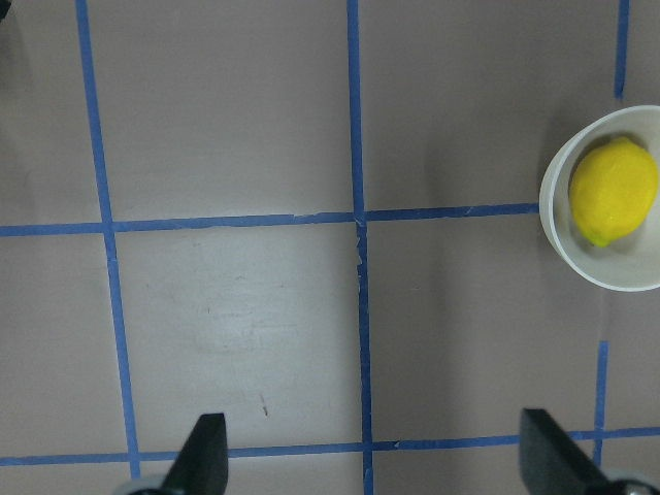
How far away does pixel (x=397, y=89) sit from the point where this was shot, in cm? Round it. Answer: Approx. 44 centimeters
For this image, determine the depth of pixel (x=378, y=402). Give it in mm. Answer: Approx. 488 millimeters
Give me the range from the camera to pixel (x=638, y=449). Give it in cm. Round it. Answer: Approx. 50 centimeters
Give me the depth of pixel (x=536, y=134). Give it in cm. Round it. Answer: Approx. 45 centimeters
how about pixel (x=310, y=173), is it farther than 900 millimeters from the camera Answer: Nope
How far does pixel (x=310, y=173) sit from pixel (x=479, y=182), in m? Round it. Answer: Approx. 0.16 meters
